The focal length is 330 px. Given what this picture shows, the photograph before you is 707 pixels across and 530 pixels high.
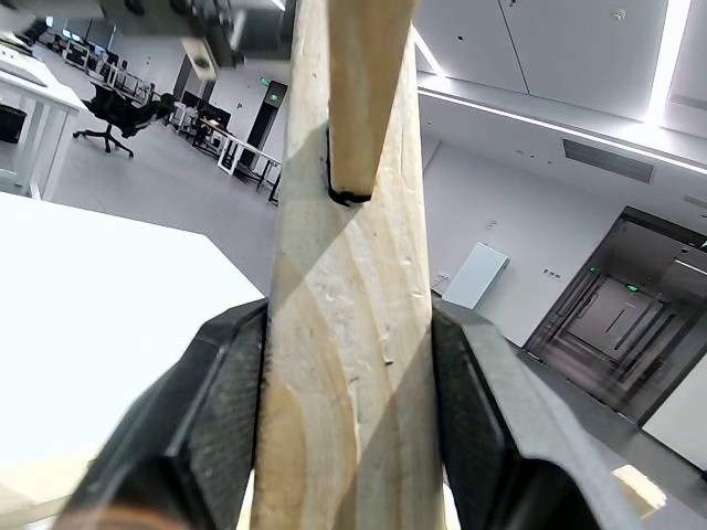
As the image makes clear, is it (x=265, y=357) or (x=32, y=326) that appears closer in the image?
(x=265, y=357)

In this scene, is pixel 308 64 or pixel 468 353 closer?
pixel 468 353

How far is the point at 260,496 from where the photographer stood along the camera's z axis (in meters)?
0.070

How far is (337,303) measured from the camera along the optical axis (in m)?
0.081

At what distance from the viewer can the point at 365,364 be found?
0.254 ft

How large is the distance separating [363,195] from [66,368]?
403 mm

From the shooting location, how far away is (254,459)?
7.3 centimetres

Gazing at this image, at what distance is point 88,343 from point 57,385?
73 mm

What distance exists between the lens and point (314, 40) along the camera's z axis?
0.107 meters

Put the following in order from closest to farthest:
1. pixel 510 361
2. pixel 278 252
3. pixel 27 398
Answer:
pixel 510 361 < pixel 278 252 < pixel 27 398

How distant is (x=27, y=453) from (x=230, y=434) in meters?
0.313

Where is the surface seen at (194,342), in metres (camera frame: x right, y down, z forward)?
(-0.031, 0.012, 0.066)

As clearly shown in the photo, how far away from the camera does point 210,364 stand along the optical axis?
0.201 feet

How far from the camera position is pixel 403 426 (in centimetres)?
7.5

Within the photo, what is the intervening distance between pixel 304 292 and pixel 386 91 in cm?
4.6

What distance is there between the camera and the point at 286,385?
0.248 ft

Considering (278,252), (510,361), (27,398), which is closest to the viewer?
(510,361)

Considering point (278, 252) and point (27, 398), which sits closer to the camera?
point (278, 252)

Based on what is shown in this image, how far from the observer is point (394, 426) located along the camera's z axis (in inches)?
2.94

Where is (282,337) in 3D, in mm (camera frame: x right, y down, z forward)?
(-16, 12, 78)

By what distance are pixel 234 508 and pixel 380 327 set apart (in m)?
0.047

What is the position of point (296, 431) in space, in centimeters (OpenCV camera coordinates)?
(-1.2, 3.2, 7.3)
